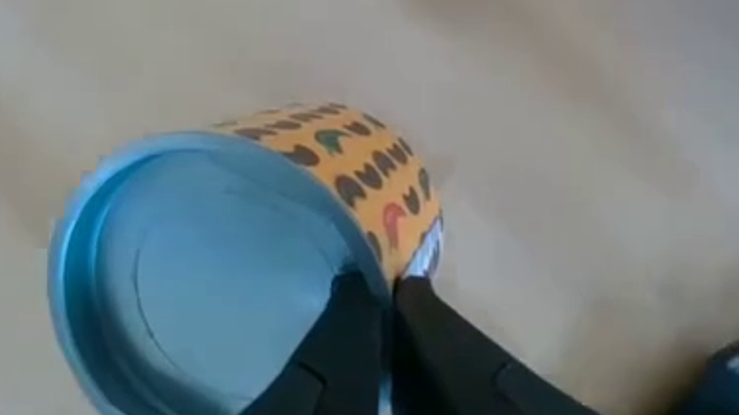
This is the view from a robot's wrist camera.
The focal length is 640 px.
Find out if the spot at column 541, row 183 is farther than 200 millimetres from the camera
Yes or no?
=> yes
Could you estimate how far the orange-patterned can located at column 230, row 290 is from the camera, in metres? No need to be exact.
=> Its depth is about 0.12 metres.
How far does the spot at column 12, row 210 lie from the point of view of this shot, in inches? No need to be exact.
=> Its depth is about 14 inches.
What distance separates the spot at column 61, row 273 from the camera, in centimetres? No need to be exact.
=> Depth: 12 centimetres.
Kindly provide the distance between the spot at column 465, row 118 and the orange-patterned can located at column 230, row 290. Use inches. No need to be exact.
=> Somewhere around 10 inches.
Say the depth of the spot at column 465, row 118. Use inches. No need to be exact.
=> I'd say 14 inches.
